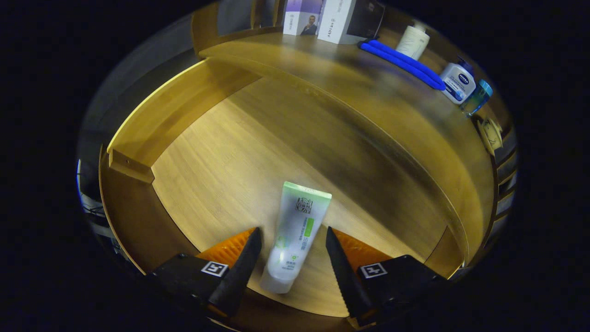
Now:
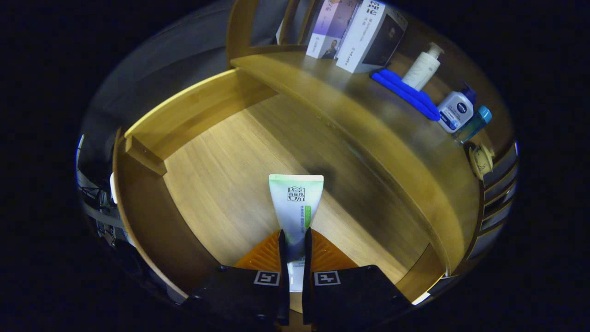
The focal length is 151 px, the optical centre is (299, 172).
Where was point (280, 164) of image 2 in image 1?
[267, 152]
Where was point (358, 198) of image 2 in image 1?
[365, 184]
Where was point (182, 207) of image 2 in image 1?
[174, 213]
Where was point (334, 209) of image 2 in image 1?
[340, 201]
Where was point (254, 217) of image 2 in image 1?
[245, 216]
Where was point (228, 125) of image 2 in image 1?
[209, 118]
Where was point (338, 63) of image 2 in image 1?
[320, 36]
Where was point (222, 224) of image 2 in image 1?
[215, 228]
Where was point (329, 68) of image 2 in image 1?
[312, 43]
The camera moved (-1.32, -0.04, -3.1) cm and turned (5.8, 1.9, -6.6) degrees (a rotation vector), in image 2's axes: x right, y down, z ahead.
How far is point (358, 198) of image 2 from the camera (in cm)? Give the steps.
In image 1: (365, 184)
Lens distortion: too large to triangulate
Estimated depth: about 20.0 cm
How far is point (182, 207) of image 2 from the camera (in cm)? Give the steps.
In image 1: (174, 213)
Lens distortion: too large to triangulate
Estimated depth: about 16.0 cm
